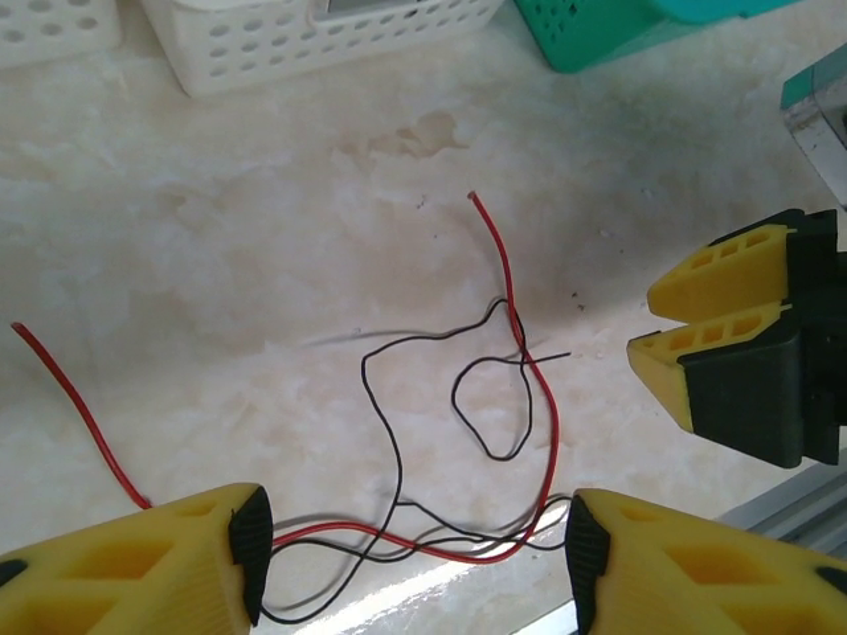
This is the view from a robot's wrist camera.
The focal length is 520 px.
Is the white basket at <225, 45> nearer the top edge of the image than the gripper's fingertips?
Yes.
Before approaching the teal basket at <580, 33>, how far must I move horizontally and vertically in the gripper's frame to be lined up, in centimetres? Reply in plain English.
The in-plane displacement from the gripper axis to the teal basket at <580, 33> amounts to 9.5 centimetres right and 9.1 centimetres up.
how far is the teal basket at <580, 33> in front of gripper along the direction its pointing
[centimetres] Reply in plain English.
Depth-wise, along the approach, the teal basket at <580, 33> lies in front of the fingers by 28.1 centimetres.
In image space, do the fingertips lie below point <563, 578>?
No.
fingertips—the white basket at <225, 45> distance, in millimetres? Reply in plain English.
The gap from the gripper tips to the white basket at <225, 45> is around 221 millimetres.
